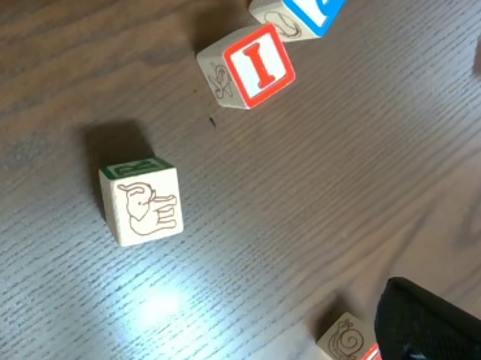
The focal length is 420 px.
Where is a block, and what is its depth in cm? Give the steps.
Position in the image: (141, 187)
Edge pixels: (135, 162), (148, 240)
Span in the image = √((148 − 135)² + (240 − 162)²) = 79 px
Physical span ≈ 3.5 cm
Depth = focal length × physical span / span in the image = 420 × 3.5 / 79 = 18.6 cm
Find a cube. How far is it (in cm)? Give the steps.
Position in the image: (245, 63)
Edge pixels: (210, 86), (284, 49)
Span in the image = √((284 − 210)² + (86 − 49)²) = 83 px
Physical span ≈ 3.9 cm
Depth = focal length × physical span / span in the image = 420 × 3.9 / 83 = 19.7 cm
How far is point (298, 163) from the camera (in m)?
0.24
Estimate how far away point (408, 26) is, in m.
0.26
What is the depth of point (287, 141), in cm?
23.9
